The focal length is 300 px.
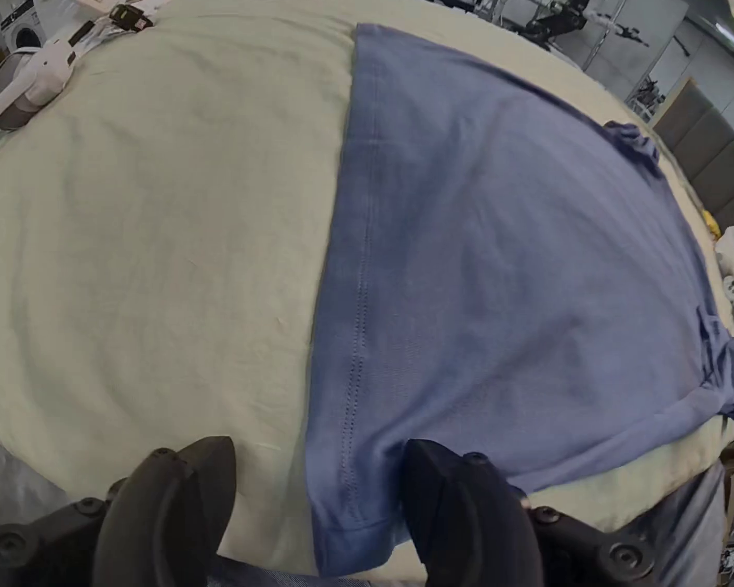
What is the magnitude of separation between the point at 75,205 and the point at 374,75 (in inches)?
9.05

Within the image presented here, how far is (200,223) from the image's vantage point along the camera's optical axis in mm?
119

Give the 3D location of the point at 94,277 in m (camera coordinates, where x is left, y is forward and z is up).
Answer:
(0.124, 0.095, 0.011)

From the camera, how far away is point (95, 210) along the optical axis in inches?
4.22

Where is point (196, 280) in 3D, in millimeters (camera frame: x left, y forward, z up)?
(71, 109, 6)

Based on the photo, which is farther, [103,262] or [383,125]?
[383,125]

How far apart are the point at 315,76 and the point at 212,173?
123 millimetres

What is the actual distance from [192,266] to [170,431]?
0.071m

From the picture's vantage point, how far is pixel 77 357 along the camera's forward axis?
0.081m

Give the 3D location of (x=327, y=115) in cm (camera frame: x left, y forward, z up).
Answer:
(2.1, 16.4, 11.3)

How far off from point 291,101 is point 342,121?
0.121 feet

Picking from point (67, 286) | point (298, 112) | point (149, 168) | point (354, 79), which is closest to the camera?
point (67, 286)

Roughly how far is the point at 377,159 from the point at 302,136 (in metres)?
0.055

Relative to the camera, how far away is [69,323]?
84 mm

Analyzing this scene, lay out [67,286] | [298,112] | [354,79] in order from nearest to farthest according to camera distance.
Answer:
[67,286] → [298,112] → [354,79]

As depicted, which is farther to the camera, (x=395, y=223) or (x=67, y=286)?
(x=395, y=223)

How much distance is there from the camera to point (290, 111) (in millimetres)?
158

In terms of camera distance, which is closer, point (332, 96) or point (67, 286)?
point (67, 286)

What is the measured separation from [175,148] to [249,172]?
5.3cm

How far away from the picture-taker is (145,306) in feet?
0.326

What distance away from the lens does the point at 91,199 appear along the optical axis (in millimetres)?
109

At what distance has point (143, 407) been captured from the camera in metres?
0.089

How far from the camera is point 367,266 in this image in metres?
0.160
